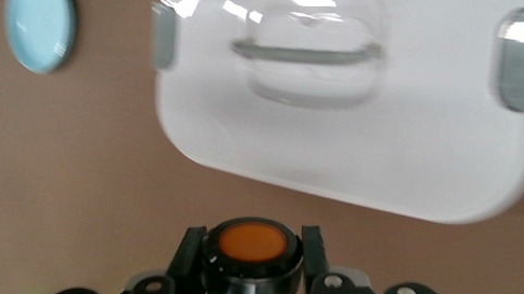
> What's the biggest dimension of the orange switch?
1.0 inches.
